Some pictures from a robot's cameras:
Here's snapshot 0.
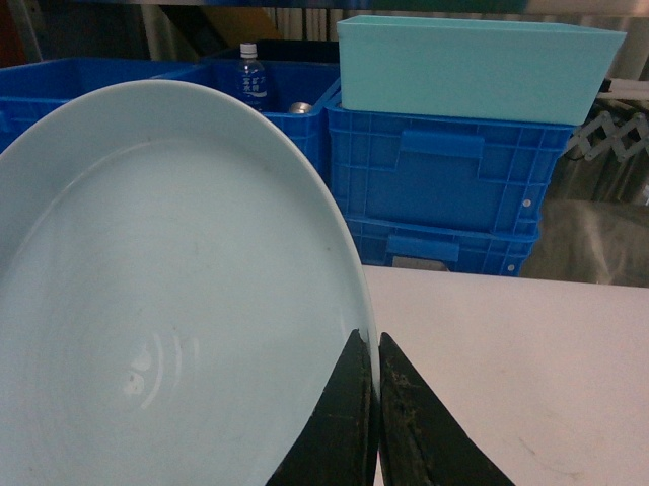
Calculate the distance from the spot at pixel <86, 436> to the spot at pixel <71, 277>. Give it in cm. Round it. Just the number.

5

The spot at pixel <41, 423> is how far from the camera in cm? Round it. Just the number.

13

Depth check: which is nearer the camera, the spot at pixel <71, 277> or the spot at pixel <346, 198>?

spot at pixel <71, 277>

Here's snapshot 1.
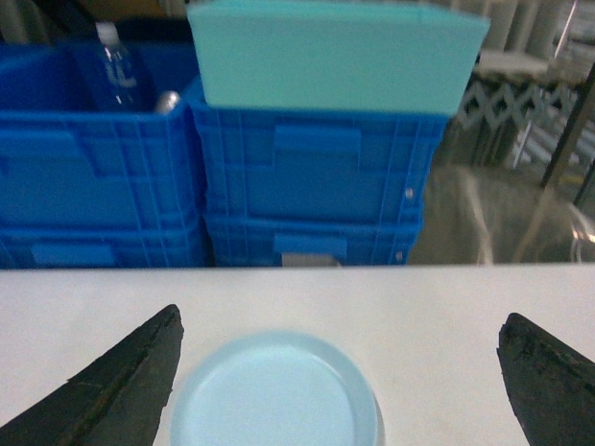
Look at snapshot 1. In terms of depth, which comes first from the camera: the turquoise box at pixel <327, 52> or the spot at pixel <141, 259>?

turquoise box at pixel <327, 52>

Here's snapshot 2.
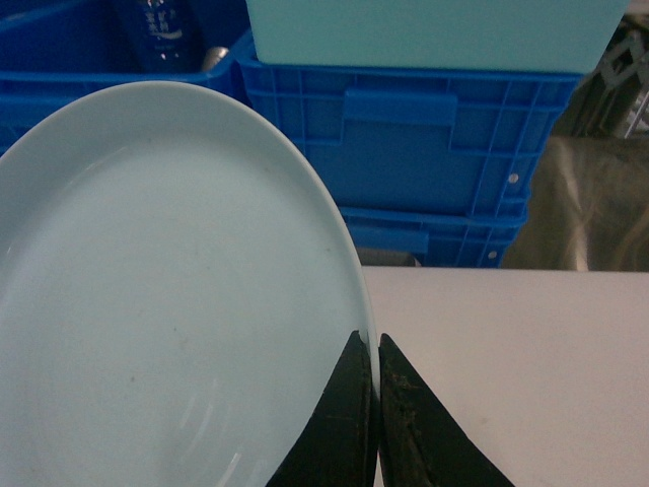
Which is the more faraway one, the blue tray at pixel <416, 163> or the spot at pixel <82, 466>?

blue tray at pixel <416, 163>

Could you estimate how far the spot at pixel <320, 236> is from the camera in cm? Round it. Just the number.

11

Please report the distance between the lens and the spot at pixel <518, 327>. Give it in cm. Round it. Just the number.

41

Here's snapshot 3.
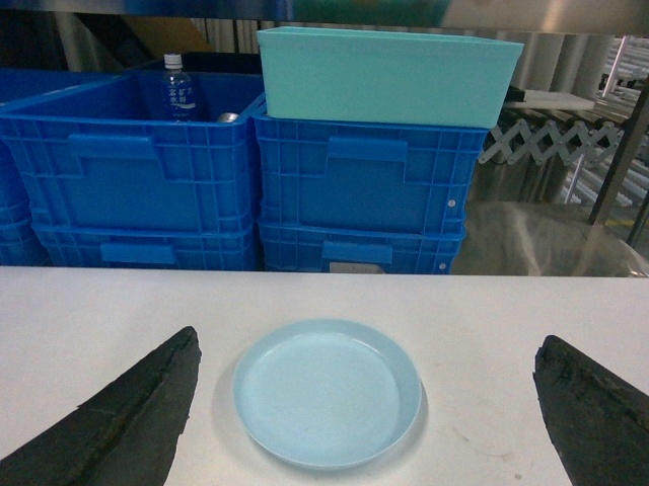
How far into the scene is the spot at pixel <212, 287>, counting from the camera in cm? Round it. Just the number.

56

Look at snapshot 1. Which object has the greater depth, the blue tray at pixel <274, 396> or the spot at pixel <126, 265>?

spot at pixel <126, 265>

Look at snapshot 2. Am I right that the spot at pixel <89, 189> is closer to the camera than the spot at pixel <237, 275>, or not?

No.

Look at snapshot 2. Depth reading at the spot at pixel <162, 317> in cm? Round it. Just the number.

13

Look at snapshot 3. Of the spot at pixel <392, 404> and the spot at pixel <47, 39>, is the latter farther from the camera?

Yes.

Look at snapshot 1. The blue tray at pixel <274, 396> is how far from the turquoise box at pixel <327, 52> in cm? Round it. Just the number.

36

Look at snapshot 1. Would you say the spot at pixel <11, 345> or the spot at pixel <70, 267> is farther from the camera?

spot at pixel <70, 267>

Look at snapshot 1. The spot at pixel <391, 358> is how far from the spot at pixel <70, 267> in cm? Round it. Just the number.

44

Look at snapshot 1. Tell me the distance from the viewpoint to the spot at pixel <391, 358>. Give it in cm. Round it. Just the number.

41

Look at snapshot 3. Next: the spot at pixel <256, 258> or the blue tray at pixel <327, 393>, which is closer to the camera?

blue tray at pixel <327, 393>

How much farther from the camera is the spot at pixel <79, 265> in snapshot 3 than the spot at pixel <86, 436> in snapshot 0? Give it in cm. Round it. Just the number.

48

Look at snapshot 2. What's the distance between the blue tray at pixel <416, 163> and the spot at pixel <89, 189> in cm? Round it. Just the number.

33

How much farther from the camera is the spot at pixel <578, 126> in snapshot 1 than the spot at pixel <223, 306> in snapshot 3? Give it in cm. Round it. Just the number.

66

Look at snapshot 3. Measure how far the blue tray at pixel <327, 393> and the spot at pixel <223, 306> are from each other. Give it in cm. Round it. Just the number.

19

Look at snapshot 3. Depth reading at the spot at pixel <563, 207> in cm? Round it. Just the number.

155

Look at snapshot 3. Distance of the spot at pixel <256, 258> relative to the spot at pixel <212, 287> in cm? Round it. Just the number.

11

